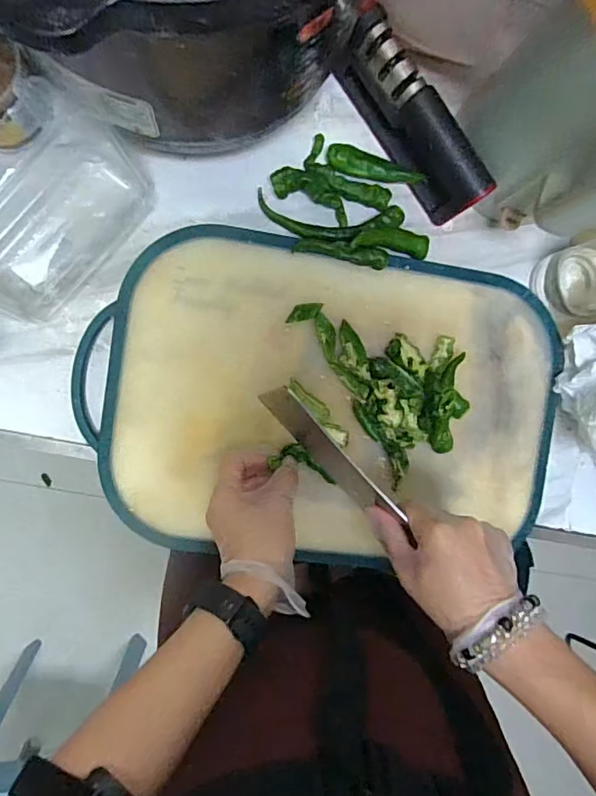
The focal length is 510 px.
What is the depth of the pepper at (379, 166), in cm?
49.5
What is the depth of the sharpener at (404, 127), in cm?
47.1
